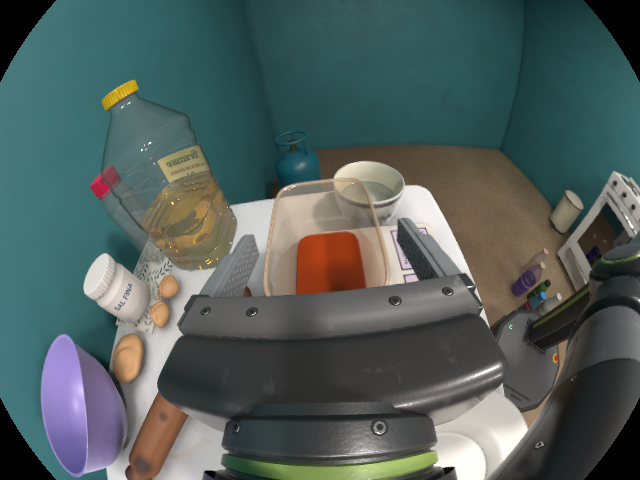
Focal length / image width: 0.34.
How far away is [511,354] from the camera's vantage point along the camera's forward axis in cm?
56.8

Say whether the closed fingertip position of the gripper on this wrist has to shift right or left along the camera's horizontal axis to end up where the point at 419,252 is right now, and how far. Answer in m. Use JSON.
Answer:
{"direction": "right", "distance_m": 0.054}

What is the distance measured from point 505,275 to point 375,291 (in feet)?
5.186

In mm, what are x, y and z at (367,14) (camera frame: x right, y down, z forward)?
(412, -1954, 1088)

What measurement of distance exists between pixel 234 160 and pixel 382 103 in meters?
1.614

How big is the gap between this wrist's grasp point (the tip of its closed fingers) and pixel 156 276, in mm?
355

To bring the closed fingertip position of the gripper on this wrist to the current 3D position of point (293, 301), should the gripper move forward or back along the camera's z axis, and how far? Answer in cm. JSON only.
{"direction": "back", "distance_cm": 8.9}

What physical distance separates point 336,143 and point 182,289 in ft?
7.328

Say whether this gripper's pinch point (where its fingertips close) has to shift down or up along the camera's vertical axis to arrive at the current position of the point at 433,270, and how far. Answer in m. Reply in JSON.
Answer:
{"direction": "down", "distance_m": 0.018}

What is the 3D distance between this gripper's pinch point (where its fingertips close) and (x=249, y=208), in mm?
284

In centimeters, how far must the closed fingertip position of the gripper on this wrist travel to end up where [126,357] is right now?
34.8

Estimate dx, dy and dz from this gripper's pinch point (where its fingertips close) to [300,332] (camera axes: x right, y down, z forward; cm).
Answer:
(-1.1, 3.1, -10.2)

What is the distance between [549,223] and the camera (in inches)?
48.10

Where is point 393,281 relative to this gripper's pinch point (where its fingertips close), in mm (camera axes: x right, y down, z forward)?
(83, 52, 80)

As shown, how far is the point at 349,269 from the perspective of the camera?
9.23 inches

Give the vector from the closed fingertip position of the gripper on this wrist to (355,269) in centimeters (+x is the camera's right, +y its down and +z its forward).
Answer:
(3.5, 3.5, 7.0)

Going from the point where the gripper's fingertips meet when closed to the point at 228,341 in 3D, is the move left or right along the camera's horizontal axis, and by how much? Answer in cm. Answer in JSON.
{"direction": "left", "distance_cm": 3.4}

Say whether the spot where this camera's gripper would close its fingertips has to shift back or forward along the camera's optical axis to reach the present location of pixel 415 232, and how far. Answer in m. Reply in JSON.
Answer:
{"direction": "back", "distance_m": 0.032}

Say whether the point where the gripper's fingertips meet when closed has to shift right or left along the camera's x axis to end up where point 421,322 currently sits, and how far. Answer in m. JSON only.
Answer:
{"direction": "right", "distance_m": 0.027}

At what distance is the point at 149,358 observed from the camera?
0.223 metres
